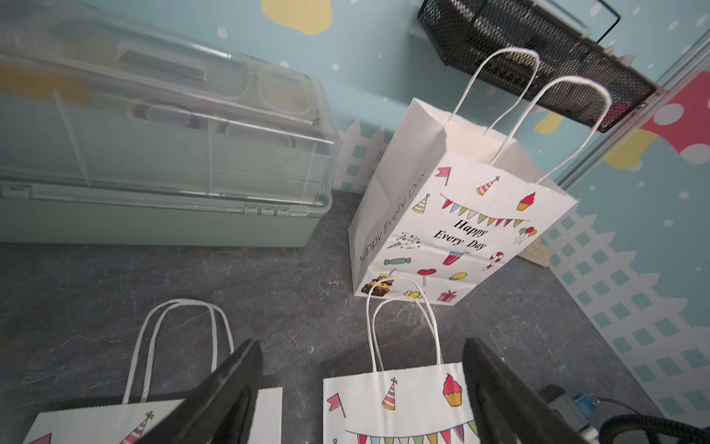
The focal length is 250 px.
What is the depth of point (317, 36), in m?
0.409
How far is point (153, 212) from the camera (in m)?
0.293
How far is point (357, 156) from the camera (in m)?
0.582
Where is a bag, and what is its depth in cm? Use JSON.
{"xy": [459, 202], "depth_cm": 30.1}
